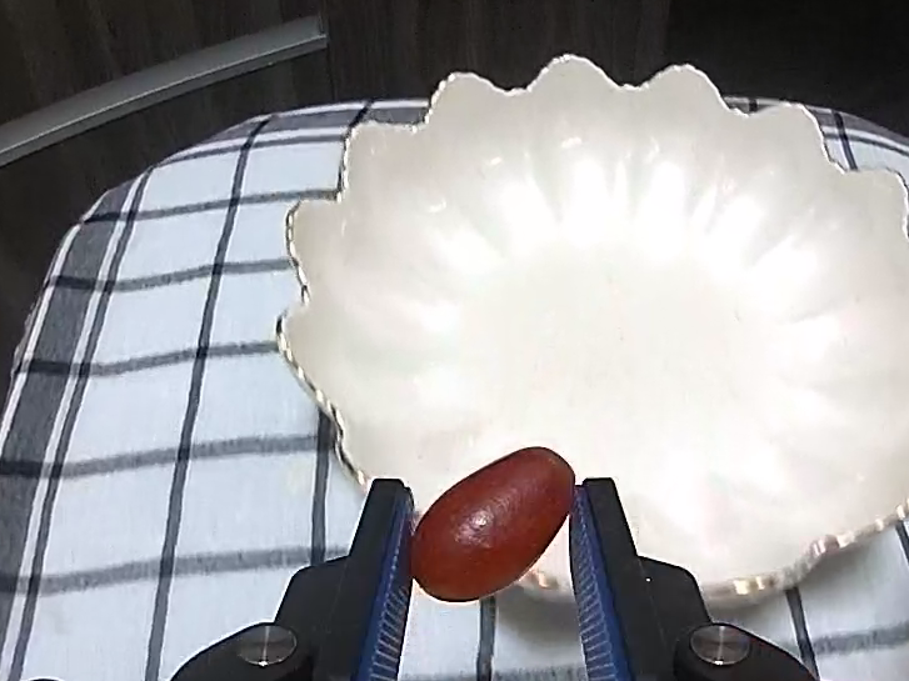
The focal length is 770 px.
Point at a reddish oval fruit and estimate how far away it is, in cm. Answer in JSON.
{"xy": [490, 522], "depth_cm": 11.1}
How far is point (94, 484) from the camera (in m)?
0.291
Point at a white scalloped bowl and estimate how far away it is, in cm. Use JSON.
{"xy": [813, 195], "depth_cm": 36.1}
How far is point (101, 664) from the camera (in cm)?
24.0
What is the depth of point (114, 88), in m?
0.612
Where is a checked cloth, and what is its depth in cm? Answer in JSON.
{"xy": [175, 457], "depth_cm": 30.4}
